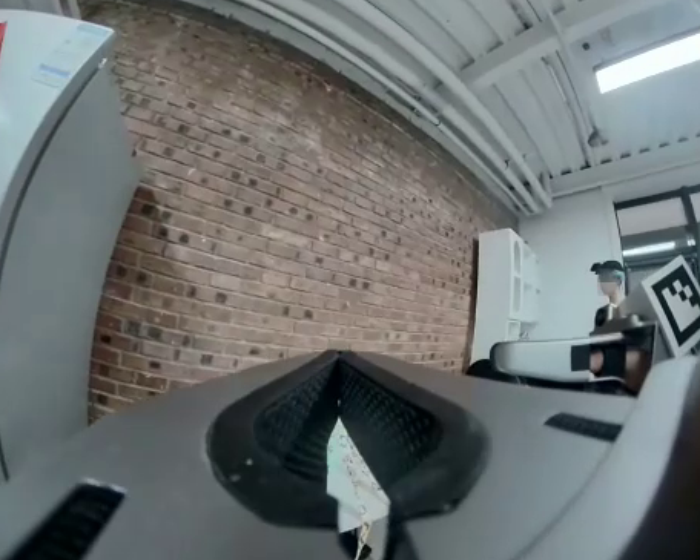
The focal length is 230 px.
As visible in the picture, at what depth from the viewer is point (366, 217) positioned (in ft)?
3.779

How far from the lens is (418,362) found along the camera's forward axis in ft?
4.526

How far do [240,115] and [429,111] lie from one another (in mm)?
1206

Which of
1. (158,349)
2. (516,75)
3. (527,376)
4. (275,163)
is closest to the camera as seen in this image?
(527,376)

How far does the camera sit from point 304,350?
0.972 metres

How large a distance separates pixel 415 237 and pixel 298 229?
0.744 meters

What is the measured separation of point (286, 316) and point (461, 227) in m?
1.458

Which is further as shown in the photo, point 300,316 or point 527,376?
point 300,316

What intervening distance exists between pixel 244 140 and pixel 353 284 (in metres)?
0.814

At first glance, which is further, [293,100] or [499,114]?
[499,114]

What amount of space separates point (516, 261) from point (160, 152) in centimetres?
222.0

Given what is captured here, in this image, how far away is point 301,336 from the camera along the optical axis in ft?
3.159

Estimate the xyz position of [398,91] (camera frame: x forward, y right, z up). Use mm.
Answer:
(1117, 318, 1128)

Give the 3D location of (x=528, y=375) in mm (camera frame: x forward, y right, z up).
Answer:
(150, 133, -75)

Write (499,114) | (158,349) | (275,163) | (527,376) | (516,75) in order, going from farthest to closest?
(499,114), (516,75), (275,163), (158,349), (527,376)

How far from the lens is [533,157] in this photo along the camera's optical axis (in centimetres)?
190.2

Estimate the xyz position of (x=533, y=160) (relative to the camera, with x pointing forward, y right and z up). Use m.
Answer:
(1.943, 2.008, 1.195)

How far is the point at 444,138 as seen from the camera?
1.551m

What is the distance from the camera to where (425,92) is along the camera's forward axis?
1.111 meters

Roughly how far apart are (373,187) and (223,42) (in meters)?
1.112

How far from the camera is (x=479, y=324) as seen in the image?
160.6 centimetres

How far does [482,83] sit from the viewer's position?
1.116 metres

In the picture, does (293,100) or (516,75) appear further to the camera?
(516,75)
